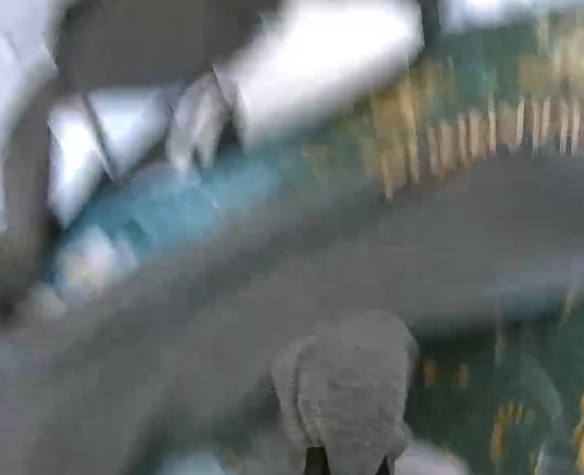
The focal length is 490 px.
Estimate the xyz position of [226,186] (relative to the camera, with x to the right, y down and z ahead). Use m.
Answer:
(-0.055, -0.044, 0.409)

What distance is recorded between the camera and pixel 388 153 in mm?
355

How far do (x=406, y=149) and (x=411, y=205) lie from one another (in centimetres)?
5.2

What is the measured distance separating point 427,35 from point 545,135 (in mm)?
161

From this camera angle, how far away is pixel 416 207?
0.320 m

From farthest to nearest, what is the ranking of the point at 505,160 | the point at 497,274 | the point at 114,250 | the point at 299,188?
the point at 114,250, the point at 299,188, the point at 505,160, the point at 497,274

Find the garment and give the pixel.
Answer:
(420, 232)

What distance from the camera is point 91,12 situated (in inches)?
17.20

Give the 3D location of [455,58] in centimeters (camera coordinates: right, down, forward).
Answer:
(13.3, -15.8, 38.5)

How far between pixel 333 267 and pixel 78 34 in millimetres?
354

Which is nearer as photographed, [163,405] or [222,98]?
[163,405]

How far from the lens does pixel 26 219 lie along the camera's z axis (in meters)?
0.450

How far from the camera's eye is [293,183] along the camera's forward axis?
37.8 centimetres

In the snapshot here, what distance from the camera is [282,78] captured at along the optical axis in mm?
366

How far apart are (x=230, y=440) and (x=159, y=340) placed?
9.7cm

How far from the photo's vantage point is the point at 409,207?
0.322m

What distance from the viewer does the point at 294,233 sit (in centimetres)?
35.0
